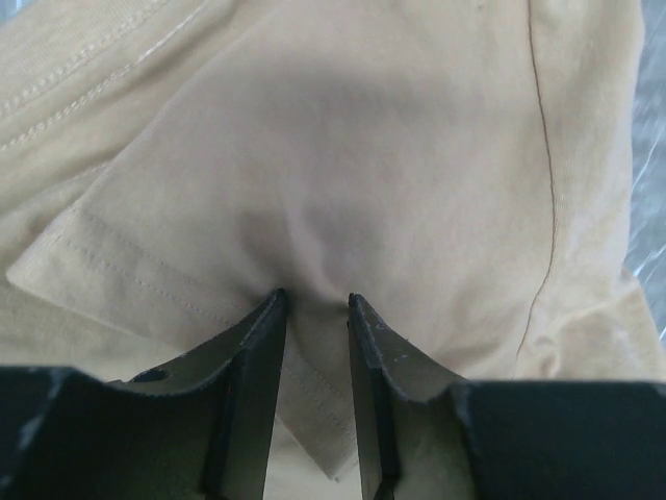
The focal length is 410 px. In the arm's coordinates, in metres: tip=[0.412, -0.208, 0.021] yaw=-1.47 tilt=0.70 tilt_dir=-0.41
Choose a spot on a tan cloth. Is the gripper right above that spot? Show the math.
Tan cloth: pixel (419, 155)
Spot straight below the gripper: (307, 292)
Gap right in the picture: about 0.048 m
Gap up in the picture: about 0.050 m
Picture right, in the arm's axes = (cos(yaw), sin(yaw)) = (cos(-1.47), sin(-1.47)) = (0.101, -0.995)
Picture up, in the arm's axes = (-sin(yaw), cos(yaw)) = (0.995, 0.101)
Move = gap right * picture right + gap up * picture up = 0.048 * (0.101, -0.995) + 0.050 * (0.995, 0.101) = (0.055, -0.043) m
Goal = tip + move = (0.412, -0.208) + (0.055, -0.043) = (0.467, -0.251) m
Distance to move = sqrt(0.055^2 + (-0.043)^2) = 0.070 m
Lined up (within 0.02 m)? 0.070 >= 0.02, so no
